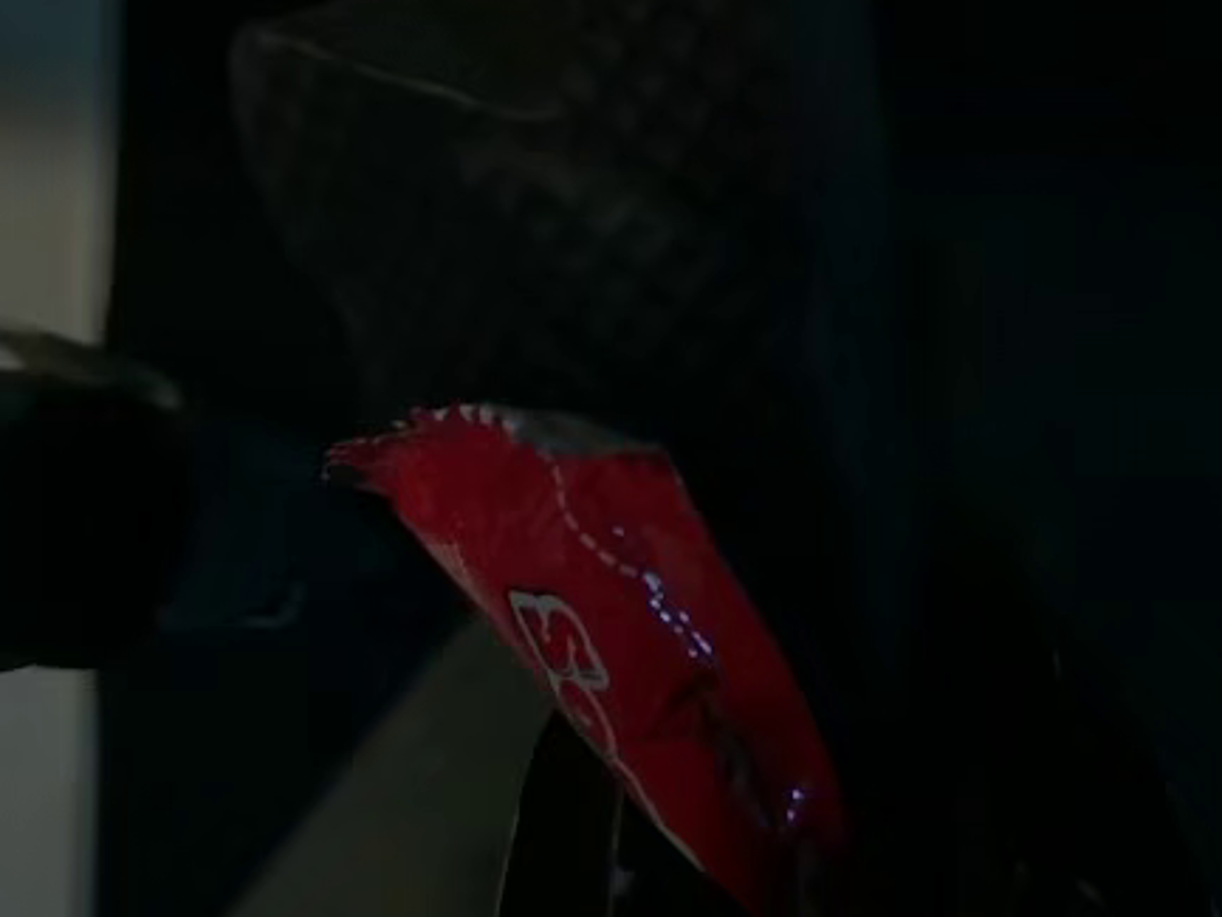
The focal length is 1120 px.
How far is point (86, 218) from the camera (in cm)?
70.2
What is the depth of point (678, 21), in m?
0.059
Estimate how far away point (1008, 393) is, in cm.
59.6
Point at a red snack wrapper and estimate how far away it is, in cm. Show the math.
Pixel: (565, 529)
Endpoints: (453, 410), (843, 841)
Size in pixels = √((843 − 453)² + (841 − 410)²) = 581 px
Real size ≈ 3.2 cm
Distance = focal length × real size / size in pixels = 1120 × 3.2 / 581 = 6.2 cm
